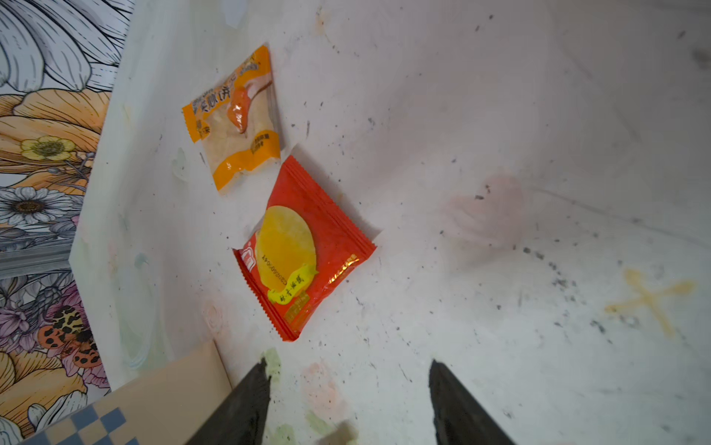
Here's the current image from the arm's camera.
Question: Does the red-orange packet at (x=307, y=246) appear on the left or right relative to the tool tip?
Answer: left

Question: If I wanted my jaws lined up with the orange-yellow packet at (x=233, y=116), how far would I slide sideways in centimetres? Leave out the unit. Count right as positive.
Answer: -8.4

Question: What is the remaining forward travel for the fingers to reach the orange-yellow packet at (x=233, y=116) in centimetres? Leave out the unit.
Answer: 14.4

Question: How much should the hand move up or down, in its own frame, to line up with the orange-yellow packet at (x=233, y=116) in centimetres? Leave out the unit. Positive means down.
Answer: -7.8

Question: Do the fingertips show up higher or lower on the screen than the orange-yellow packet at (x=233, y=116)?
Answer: lower

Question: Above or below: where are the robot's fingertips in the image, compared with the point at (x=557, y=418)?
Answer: above

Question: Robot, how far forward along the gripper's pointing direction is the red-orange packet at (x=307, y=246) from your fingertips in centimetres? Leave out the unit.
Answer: 8.1

